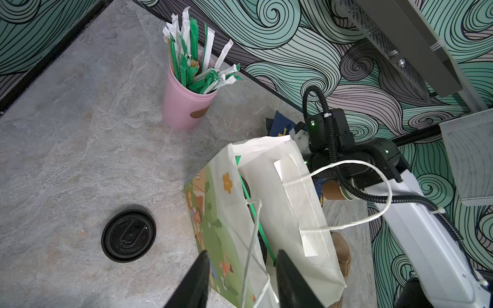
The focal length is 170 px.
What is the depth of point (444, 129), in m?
0.611
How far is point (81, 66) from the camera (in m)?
0.392
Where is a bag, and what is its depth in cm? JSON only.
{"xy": [216, 210], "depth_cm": 25.5}
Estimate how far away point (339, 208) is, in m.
0.672
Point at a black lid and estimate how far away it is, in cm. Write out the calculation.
Position in the image: (129, 233)
Endpoints: (115, 216), (141, 255)
Size in pixels = sqrt((141 - 115)^2 + (255 - 216)^2) = 47 px
Real size ≈ 8.7 cm
Depth = focal length * real size / size in pixels = 170 * 8.7 / 47 = 31.5 cm
